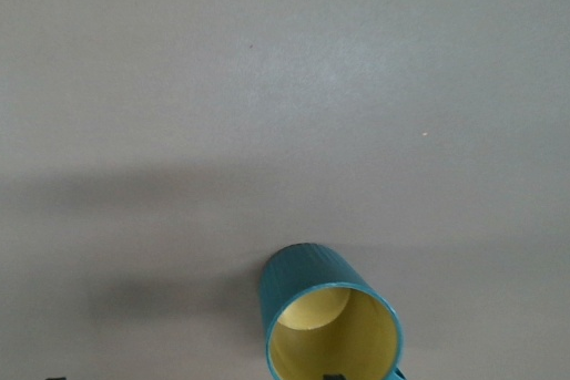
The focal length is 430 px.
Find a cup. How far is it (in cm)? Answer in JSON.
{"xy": [328, 325], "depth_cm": 33.5}
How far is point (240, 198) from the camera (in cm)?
32.1
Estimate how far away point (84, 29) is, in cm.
29.5
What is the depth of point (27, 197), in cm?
32.3
